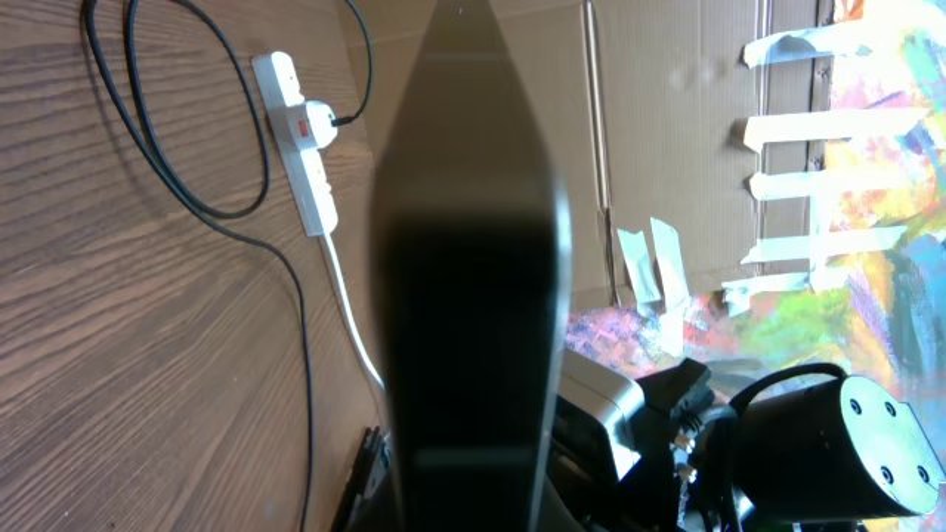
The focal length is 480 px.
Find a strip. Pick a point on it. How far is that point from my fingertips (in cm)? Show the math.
Where the fingertips would meet: pixel (469, 437), depth ≈ 9.5 cm
Strip: pixel (843, 243), depth ≈ 100.0 cm
Ahead = object depth - fingertip depth = 100.0 - 9.5 = 90.5 cm
Right of the fingertips ≈ 77.8 cm
Down from the fingertips ≈ -8.4 cm
Straight-line distance = √(ahead² + right² + down²) = √(90.5² + 77.8² + (-8.4)²) = 119.6 cm
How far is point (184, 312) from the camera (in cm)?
34.7
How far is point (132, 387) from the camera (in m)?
0.29
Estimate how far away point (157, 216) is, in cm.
33.4
